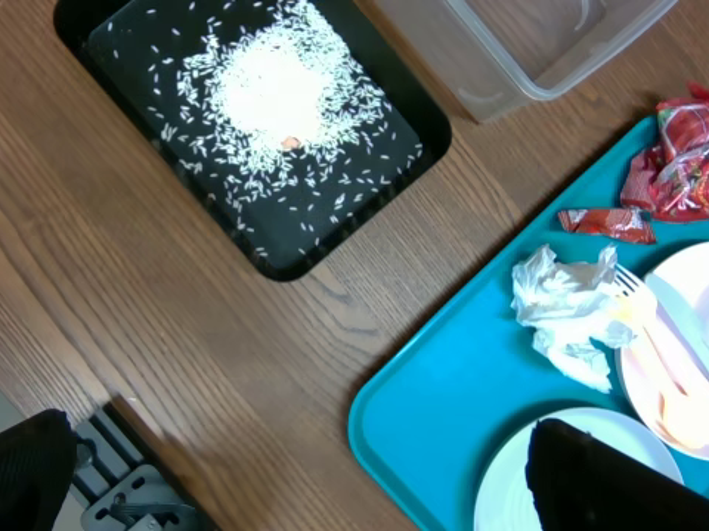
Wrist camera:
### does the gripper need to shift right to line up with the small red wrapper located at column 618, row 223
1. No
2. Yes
2.

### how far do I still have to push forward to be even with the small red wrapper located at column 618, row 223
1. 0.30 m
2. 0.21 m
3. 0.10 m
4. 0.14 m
1.

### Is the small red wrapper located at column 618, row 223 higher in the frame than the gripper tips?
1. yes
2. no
1.

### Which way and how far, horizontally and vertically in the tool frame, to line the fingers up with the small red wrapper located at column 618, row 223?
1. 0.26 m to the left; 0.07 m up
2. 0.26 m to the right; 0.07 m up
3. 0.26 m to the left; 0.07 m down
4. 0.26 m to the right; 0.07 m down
4.

